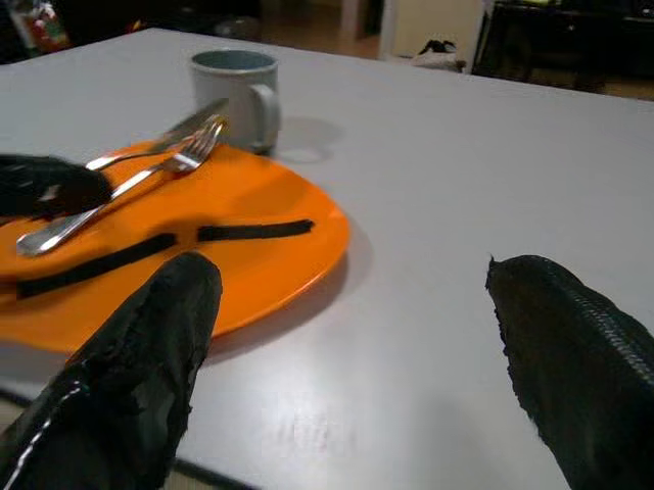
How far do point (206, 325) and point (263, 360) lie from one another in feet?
0.413

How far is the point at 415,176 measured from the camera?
375mm

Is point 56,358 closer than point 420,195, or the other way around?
point 56,358

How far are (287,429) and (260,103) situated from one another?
0.914 feet

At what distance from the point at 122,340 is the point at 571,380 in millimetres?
74

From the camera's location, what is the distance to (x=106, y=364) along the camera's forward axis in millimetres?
61

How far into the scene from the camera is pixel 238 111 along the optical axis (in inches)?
14.25

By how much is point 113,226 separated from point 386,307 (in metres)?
0.189

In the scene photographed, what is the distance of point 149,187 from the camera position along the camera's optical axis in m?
0.319

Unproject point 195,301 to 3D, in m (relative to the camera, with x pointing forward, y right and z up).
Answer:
(0.084, -0.026, -0.012)

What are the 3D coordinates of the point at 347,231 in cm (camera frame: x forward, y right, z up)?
(28.0, 1.5, 0.7)

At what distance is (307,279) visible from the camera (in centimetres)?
24.4

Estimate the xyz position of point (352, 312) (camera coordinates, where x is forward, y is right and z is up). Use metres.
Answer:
(0.239, 0.015, -0.041)

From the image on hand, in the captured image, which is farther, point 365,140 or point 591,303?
point 365,140

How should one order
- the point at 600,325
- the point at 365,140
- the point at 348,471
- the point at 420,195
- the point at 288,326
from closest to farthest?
the point at 600,325 < the point at 348,471 < the point at 288,326 < the point at 420,195 < the point at 365,140

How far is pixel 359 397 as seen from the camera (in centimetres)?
19.8

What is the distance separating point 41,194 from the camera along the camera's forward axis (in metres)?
0.216

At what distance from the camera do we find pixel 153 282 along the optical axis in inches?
3.07

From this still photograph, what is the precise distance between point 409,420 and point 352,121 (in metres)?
0.355

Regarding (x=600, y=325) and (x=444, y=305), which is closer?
(x=600, y=325)

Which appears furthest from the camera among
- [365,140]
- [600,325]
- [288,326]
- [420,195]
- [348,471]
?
[365,140]

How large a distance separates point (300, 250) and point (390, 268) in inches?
2.34

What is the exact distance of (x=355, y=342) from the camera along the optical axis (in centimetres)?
22.3
